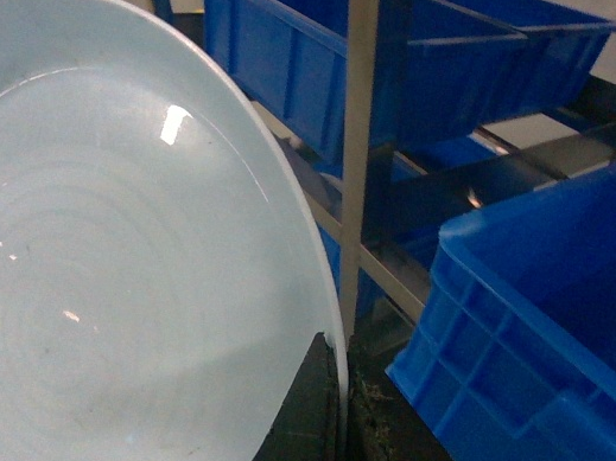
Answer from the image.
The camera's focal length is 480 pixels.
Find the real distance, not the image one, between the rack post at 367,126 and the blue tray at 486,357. Just about 10.4in.
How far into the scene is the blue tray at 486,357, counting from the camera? Approximately 11.3in.
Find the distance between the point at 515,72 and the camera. That's 32.3in.
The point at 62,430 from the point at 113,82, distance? Roughly 3.8in in a straight line.
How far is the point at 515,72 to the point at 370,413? Around 34.4in, point to point.
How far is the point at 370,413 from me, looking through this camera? It's about 3.0in away.
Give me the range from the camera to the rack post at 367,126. The camera is 18.7in from the rack post at 367,126.
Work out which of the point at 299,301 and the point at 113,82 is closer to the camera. Going with the point at 299,301.
